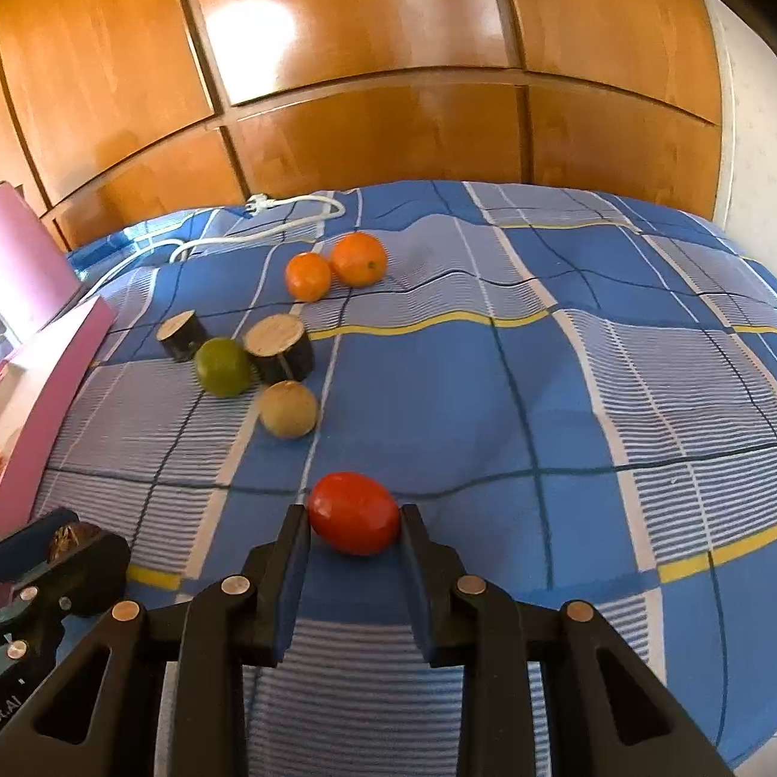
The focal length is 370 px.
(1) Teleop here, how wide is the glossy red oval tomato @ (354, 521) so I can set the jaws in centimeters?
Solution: 2.9
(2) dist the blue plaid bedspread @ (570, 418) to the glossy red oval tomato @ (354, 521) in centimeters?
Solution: 10.5
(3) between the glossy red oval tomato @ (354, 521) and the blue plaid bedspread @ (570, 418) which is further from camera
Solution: blue plaid bedspread
